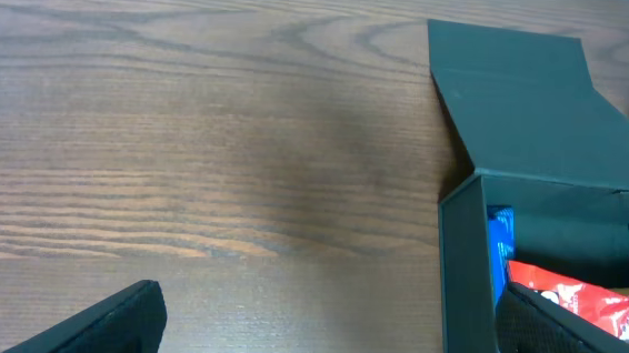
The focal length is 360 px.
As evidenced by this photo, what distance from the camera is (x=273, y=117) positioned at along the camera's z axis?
37.5 centimetres

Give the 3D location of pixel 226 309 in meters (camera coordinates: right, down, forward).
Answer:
(-0.073, 0.111, 0.303)

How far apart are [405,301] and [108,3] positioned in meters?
0.456

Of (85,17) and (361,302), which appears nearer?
(361,302)

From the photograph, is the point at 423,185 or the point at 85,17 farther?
the point at 85,17

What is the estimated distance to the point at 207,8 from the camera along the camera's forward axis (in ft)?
1.397

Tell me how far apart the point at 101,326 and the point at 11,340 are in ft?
0.998

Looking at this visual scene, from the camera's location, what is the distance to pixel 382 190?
1.153 feet

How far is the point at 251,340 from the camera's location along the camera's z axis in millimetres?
296

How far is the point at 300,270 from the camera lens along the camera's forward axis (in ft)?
1.046

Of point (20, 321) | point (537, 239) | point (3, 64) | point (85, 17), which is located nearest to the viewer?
point (20, 321)

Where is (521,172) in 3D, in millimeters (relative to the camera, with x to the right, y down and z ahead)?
(159, -3, 271)

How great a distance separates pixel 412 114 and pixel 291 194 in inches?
6.25

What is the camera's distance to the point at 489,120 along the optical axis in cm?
32.5

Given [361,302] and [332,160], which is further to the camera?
[332,160]

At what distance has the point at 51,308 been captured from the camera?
0.974 ft

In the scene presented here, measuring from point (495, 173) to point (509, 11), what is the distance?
30.7 cm

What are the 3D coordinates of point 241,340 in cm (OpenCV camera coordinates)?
(-5.9, 13.3, 29.5)

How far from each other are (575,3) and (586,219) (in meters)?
0.318

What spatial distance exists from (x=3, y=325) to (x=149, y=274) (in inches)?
4.36

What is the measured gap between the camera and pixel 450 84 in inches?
15.21

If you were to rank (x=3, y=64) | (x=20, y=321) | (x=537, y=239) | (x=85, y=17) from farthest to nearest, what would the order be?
(x=85, y=17)
(x=3, y=64)
(x=537, y=239)
(x=20, y=321)

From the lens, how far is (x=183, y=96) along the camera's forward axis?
379 mm
